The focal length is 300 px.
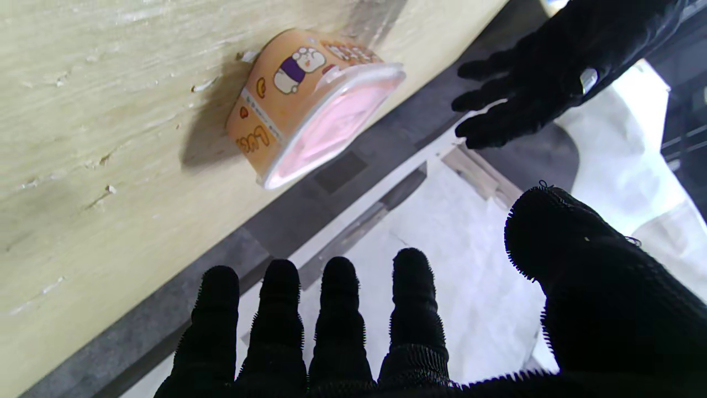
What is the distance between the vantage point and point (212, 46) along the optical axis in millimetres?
156

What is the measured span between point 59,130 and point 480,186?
840 millimetres

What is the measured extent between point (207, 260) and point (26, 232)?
0.335 meters

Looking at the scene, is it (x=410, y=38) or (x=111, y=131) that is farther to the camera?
(x=410, y=38)

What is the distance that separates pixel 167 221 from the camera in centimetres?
28.2

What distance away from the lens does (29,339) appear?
0.255m

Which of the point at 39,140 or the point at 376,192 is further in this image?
the point at 376,192

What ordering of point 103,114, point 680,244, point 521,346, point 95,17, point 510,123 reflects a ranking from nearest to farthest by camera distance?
point 95,17 → point 103,114 → point 510,123 → point 521,346 → point 680,244

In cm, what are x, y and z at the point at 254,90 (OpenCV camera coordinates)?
(-5.8, -7.2, 19.9)

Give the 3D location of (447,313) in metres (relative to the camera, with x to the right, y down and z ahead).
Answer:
(0.197, 0.213, 0.571)

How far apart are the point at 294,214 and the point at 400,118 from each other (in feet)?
1.345

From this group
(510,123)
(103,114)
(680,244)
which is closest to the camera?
(103,114)

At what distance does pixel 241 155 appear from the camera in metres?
0.291

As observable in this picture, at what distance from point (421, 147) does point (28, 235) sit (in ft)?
2.414

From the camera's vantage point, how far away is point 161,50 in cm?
13.5

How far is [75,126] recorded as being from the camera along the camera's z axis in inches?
5.21

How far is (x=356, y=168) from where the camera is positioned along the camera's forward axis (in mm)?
671

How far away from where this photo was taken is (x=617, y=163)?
90.1 centimetres

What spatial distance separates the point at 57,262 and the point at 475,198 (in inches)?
30.56

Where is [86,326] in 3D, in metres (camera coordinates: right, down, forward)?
(-0.293, 0.144, 0.339)

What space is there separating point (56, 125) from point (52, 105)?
0.037 ft

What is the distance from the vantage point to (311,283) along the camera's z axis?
1.700 ft

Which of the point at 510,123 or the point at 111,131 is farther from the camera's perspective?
the point at 510,123
